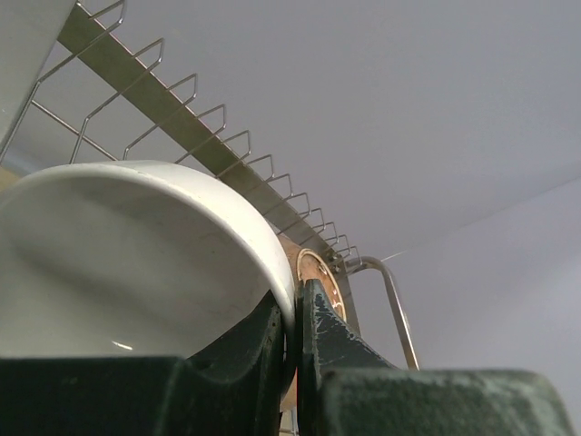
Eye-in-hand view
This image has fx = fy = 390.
Input: What's the depth to point (x=314, y=36)? Round it.
Output: Approximately 0.51 meters.
Input: I'd like to know how much farther point (x=350, y=172) is than point (x=331, y=316) from where the camera is. Round it.
Output: Estimated 0.60 meters.
Input: Point (x=4, y=171) and point (x=329, y=263): distance? Round it.
Output: Close to 0.46 meters.
Input: Distance of point (x=4, y=171) from the lens? Round it.
Output: I'd estimate 0.56 meters.
Input: Where along the depth axis is point (x=329, y=263), counting from the camera? Round it.
Output: Looks like 0.46 meters.
Input: What's the camera's distance to point (x=194, y=281)? Round it.
Output: Looks like 0.16 meters.
